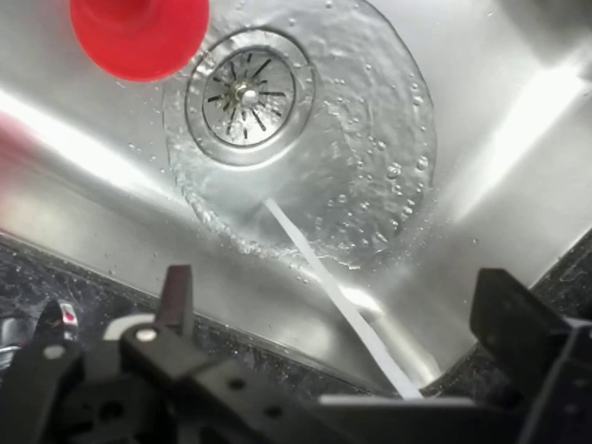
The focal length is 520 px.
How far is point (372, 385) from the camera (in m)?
0.457
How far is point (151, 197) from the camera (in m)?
0.424
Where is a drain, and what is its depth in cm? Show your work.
Position in the image: (249, 103)
Edges: (200, 147), (298, 49)
Apparent size = √((298 − 200)² + (147 − 49)²) = 139 px
Real size ≈ 11.0 cm
Distance = focal length × real size ÷ apparent size = 520 × 11.0 ÷ 139 = 41.2 cm
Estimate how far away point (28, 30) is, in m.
0.343
